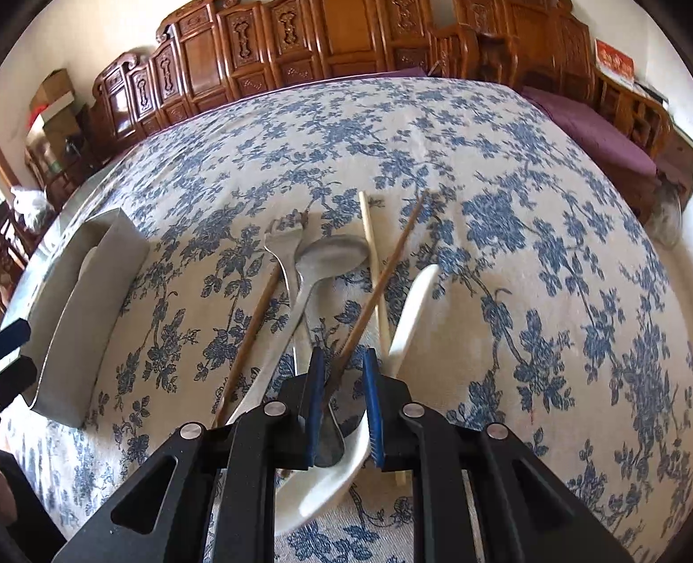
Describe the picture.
A black gripper reaches over spoons, a fork and chopsticks piled on a table with a blue and white floral cloth, with a grey box to the left and carved wooden seating behind.
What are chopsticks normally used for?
Picking up food
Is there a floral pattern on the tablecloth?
Yes, there is
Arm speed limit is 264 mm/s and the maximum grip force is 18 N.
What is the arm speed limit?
The arm speed limit is 264 mm/s.
Would the pale chopstick at (372,256) be more than 200 millimeters from the camera in this shot? Answer yes or no.
No.
